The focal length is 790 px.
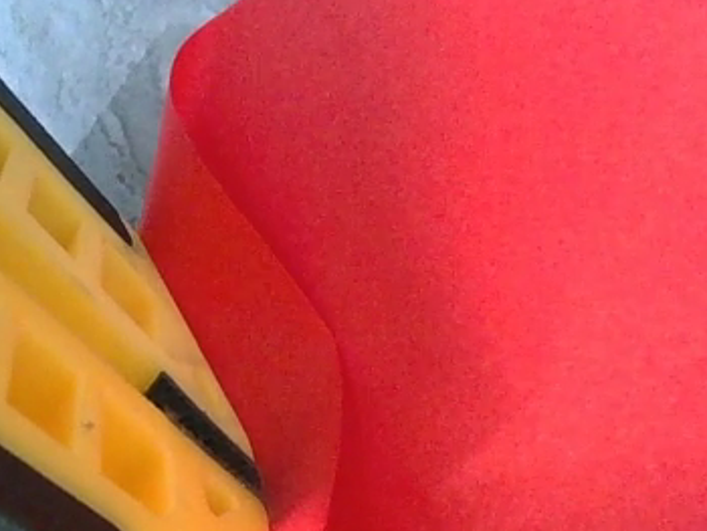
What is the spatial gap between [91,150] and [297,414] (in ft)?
0.167

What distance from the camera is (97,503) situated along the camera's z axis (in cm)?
6.1

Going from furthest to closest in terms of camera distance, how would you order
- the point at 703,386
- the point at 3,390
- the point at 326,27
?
the point at 326,27, the point at 703,386, the point at 3,390

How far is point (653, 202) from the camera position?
0.270 feet

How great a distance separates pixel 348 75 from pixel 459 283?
1.14 inches

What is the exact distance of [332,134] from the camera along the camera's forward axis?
0.323ft

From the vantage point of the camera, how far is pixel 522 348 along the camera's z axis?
8.7cm

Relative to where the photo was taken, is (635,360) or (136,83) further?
(136,83)

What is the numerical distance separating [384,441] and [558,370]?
2.2 centimetres

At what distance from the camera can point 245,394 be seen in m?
0.100

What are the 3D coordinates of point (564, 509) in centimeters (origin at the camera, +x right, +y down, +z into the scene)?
(2.2, 2.6, 8.3)

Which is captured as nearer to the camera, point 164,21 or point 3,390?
point 3,390

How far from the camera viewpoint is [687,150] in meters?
0.081

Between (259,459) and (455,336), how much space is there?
1.18 inches

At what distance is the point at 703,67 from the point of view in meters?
0.081

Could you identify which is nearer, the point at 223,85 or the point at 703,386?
the point at 703,386

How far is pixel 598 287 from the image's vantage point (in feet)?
0.275

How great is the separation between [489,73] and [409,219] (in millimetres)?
18

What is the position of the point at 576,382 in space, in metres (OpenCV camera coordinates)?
(0.023, 0.012, 0.084)

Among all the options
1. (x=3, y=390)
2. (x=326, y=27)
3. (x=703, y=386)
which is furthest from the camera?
(x=326, y=27)

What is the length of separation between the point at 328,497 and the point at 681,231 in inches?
1.94

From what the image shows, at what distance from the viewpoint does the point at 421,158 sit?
3.67 inches

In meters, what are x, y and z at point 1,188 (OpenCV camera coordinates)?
(-0.035, -0.008, 0.077)
